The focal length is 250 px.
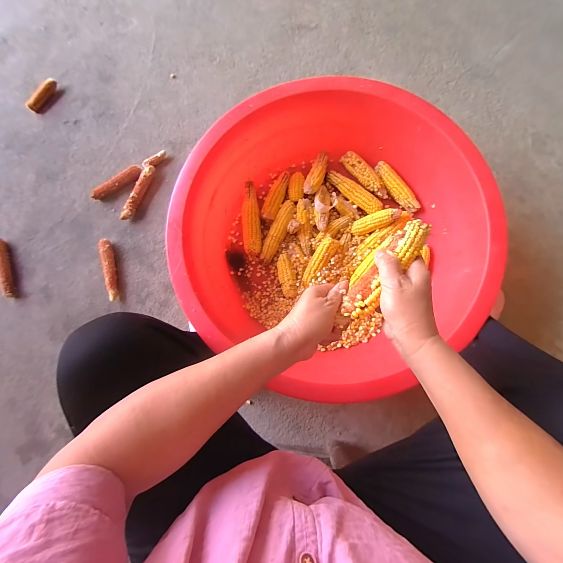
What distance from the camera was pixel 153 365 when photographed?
0.330 meters

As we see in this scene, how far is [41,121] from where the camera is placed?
82.0cm

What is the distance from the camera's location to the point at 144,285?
723 millimetres

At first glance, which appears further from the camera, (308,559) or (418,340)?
(418,340)

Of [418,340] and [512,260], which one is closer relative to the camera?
[418,340]

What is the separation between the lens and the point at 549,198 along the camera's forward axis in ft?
2.251

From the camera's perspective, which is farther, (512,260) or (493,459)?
(512,260)

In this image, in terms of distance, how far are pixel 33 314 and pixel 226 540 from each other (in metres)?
0.869

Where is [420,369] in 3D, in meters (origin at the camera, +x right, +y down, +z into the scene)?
(0.146, 0.092, 0.265)

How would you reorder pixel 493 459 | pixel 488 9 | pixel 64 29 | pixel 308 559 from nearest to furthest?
pixel 308 559, pixel 493 459, pixel 488 9, pixel 64 29

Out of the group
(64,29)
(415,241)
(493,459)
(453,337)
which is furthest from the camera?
(64,29)

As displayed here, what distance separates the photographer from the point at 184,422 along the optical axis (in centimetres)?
23.1

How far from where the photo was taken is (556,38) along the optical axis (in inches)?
28.33

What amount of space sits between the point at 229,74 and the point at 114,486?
1.002 m

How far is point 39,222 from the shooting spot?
784 millimetres

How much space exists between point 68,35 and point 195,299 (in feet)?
3.493

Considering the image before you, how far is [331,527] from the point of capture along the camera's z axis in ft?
0.691

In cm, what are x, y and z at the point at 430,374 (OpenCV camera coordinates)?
(15.1, 9.5, 25.7)

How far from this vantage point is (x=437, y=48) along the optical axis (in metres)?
0.755

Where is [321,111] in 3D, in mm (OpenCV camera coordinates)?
(95, -406, 606)

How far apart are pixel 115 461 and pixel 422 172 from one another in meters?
0.772

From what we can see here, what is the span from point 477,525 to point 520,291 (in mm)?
634

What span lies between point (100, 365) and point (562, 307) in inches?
39.25
